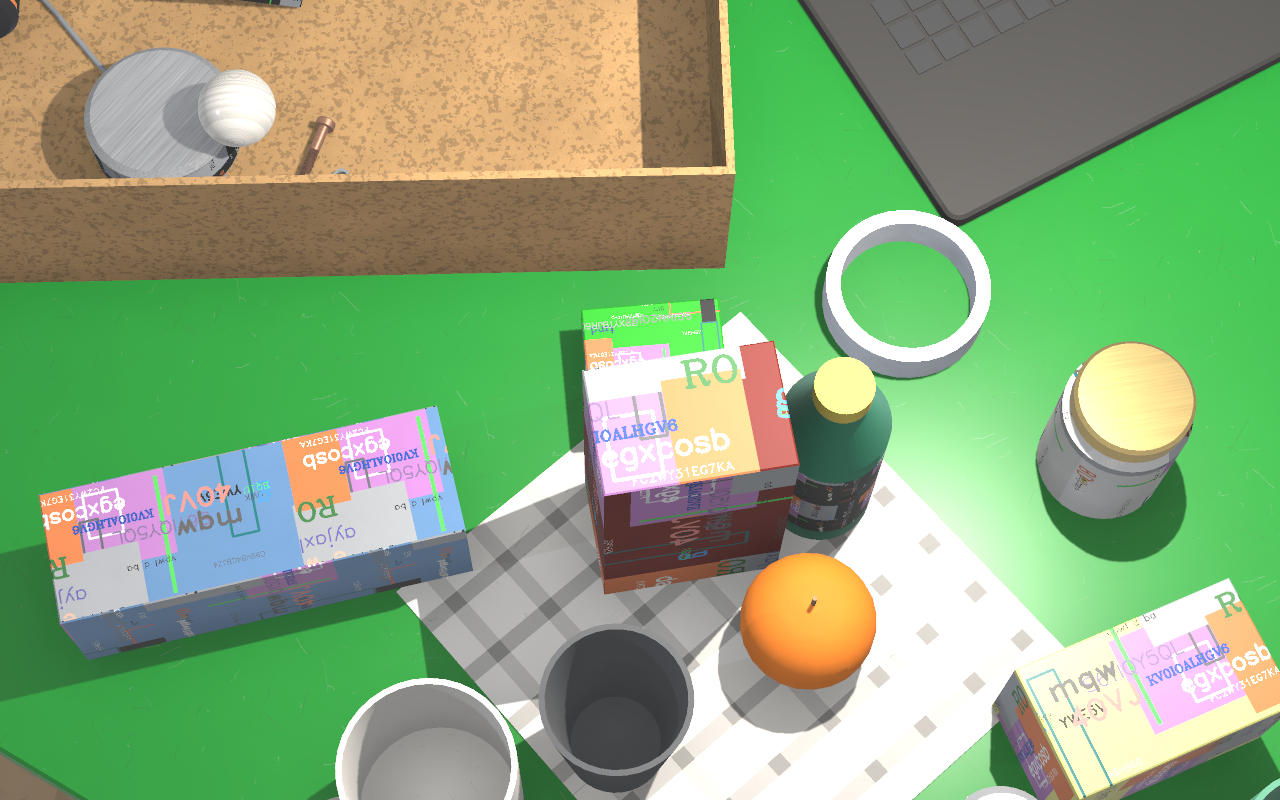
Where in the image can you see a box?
[688,465]

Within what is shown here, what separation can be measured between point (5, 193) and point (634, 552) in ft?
1.24

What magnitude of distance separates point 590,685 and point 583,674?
0.066ft

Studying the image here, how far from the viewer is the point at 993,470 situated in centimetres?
130.6

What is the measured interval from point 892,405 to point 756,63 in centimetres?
22.7

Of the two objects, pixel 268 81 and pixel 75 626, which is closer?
pixel 75 626

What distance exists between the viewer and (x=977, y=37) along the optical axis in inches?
54.68

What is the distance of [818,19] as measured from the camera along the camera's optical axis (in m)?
1.39

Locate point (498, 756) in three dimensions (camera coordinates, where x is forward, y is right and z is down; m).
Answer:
(1.241, -0.074, 0.187)

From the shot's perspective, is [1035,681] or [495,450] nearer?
[1035,681]

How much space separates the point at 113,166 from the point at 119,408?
13.6cm

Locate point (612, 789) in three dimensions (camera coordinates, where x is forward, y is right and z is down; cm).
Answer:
(121.9, -1.4, 20.1)

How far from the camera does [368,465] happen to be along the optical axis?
1.23 m

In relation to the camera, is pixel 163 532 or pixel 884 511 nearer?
pixel 163 532

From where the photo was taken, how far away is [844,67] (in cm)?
139.0

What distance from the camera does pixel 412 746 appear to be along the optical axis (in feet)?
4.08

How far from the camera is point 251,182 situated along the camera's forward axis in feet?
4.04

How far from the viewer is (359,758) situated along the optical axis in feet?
3.93
